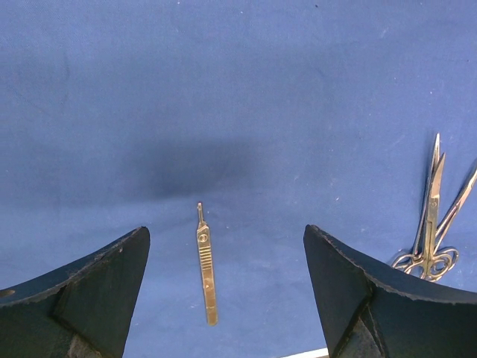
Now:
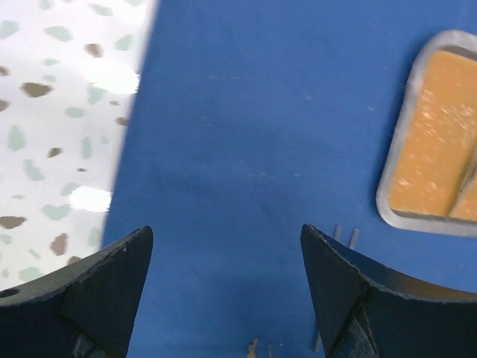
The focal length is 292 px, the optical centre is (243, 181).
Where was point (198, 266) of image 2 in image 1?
[55, 107]
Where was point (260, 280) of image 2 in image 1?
[168, 109]
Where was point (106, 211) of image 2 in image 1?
out of view
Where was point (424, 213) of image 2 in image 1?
out of view
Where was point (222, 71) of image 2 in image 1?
out of view
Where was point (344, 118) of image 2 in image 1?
out of view
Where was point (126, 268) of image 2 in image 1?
on the gripper
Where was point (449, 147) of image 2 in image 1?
out of view
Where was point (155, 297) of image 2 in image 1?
[13, 171]
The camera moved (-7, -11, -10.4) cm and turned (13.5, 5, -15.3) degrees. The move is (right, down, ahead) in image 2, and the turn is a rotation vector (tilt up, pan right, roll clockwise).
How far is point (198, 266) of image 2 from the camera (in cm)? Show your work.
Same point in image 1: (55, 107)
Lens distortion: small
With the camera's turn undone = (55, 107) rotated by (-13.5, -5, 15.3) degrees = (46, 124)
Shift in x = 46 - 198 = -152 px
Pixels from centre = 46 - 243 = -197 px
Depth = (focal length · move right - pixels from centre · move ahead) / shift = (292 · (-7) - (-197) · (-10.4)) / (-152) = (-2044 - 2048.8) / (-152) = -4092.8 / (-152) = 26.9 cm
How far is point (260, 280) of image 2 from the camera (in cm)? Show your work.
Same point in image 1: (168, 109)
Lens distortion: small
With the camera's turn undone = (168, 109) rotated by (-13.5, -5, 15.3) degrees = (156, 157)
Shift in y = 157 - 280 = -123 px
Pixels from centre = 157 - 181 = -24 px
Depth = (focal length · move down - pixels from centre · move ahead) / shift = (292 · (-11) - (-24) · (-10.4)) / (-123) = (-3212 - 249.6) / (-123) = -3461.6 / (-123) = 28.1 cm
